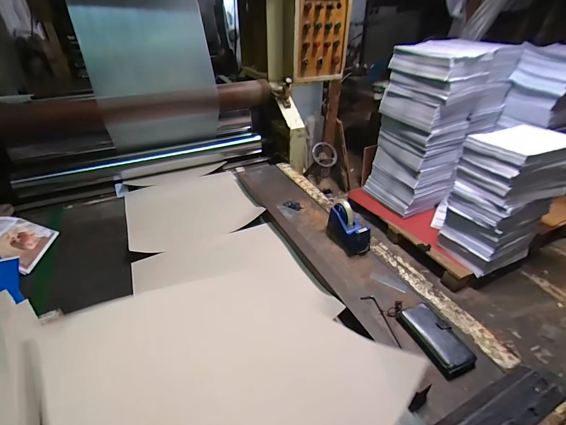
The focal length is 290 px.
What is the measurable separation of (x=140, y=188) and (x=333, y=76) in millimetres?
1039

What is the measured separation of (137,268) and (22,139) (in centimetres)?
77.7

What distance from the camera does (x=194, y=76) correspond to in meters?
1.19

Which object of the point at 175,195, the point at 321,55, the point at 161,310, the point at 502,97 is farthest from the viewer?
the point at 502,97

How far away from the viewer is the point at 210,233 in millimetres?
988

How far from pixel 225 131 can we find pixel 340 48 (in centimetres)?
67.3

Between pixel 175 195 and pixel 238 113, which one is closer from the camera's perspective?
pixel 175 195

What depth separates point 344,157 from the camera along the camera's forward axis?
2.65m

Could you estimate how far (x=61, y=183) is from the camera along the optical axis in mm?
1189

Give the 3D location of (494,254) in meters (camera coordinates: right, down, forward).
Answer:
(1.207, 0.237, 1.677)

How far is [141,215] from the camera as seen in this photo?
1.05 metres

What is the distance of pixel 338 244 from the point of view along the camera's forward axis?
0.96m

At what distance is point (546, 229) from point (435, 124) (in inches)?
48.79

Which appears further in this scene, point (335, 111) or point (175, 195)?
point (335, 111)

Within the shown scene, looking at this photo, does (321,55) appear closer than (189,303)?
No

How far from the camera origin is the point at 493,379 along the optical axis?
582 mm

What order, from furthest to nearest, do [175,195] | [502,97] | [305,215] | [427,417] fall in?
[502,97] > [175,195] > [305,215] > [427,417]

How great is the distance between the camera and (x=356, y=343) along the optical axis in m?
0.54

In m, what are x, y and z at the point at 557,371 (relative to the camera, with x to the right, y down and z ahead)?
(1.354, 0.781, 1.450)

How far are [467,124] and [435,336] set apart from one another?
6.239 feet

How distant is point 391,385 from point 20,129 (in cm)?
144.7

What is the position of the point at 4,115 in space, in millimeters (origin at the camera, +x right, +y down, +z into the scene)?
(-1002, -350, 1059)

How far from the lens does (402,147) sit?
83.71 inches
